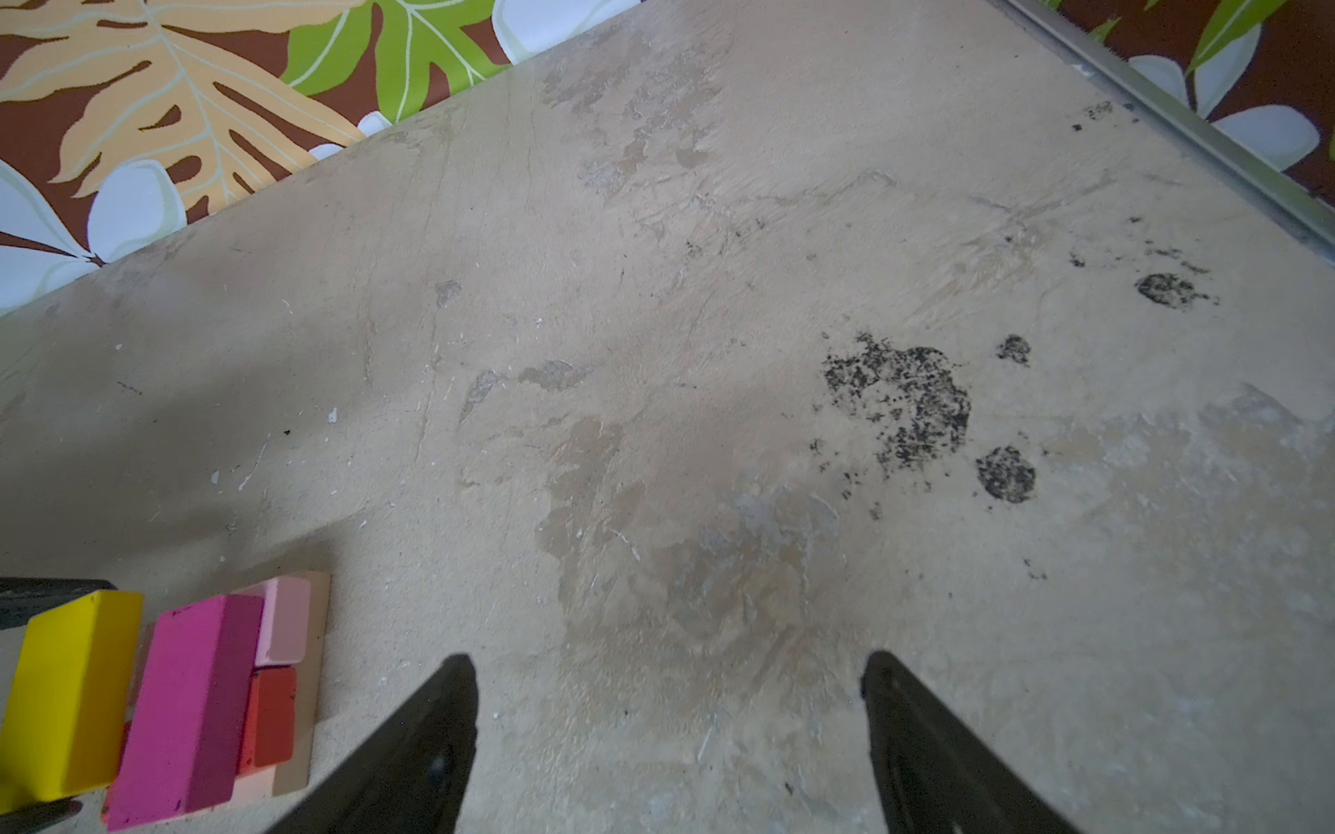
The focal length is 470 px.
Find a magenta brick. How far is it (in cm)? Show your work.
Position in the image: (183, 748)
Edge pixels: (136, 705), (243, 724)
Span in the image = √((243 − 136)² + (724 − 705)²) = 109 px
Actual span ≈ 3.6 cm
Depth = focal length × actual span / span in the image = 470 × 3.6 / 109 = 15.5 cm
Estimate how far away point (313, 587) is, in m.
0.201
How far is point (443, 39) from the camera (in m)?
0.353
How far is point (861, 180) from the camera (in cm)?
23.2
